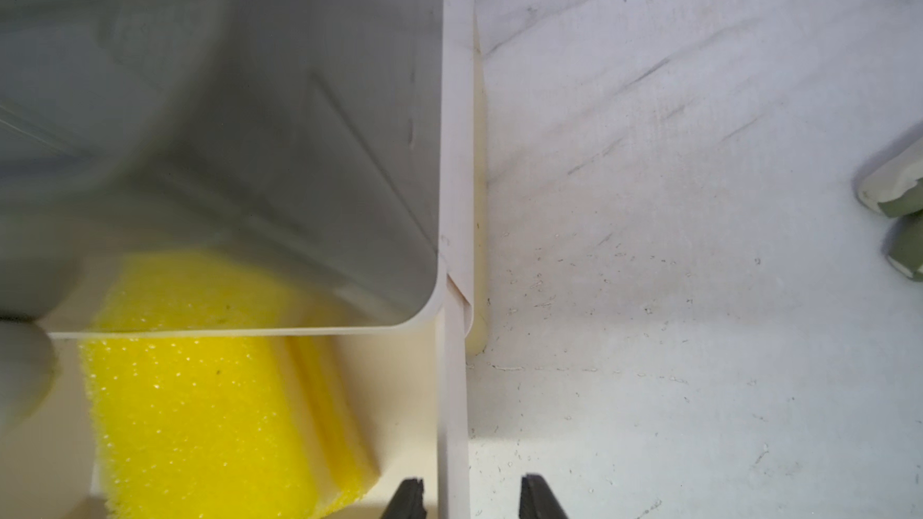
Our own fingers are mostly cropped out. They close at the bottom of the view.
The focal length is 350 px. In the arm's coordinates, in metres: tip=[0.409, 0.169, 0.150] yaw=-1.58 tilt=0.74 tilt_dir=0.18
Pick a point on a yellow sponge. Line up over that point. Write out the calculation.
Yellow sponge: at (200, 424)
Where the gripper would land: (504, 439)
Offset right in the picture ≈ -0.098 m
Offset up in the picture ≈ 0.014 m
Picture right, in the arm's axes = (cos(yaw), sin(yaw)) = (cos(-1.58), sin(-1.58)) = (-0.009, -1.000)
Picture up, in the arm's axes = (-sin(yaw), cos(yaw)) = (1.000, -0.009)
Move = offset right · picture right + offset up · picture up = -0.098 · (-0.009, -1.000) + 0.014 · (1.000, -0.009) = (0.015, 0.098) m
Target = tip + move = (0.409, 0.169) + (0.015, 0.098) = (0.424, 0.267) m
Length of the move = √(0.015² + 0.098²) = 0.099 m
Already lined up (within 0.02 m)? 0.099 ≥ 0.02, so no
